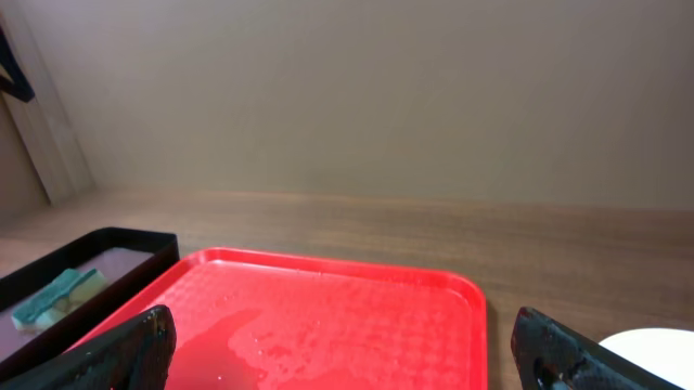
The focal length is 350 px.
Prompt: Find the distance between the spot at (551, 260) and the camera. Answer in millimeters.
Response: 433 mm

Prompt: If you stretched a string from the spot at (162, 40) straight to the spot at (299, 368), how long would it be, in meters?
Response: 0.669 m

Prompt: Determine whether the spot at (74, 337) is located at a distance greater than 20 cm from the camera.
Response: yes

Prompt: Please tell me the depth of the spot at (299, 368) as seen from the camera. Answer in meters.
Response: 0.326 m

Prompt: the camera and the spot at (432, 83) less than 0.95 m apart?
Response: yes

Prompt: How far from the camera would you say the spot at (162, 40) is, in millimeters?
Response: 688 mm

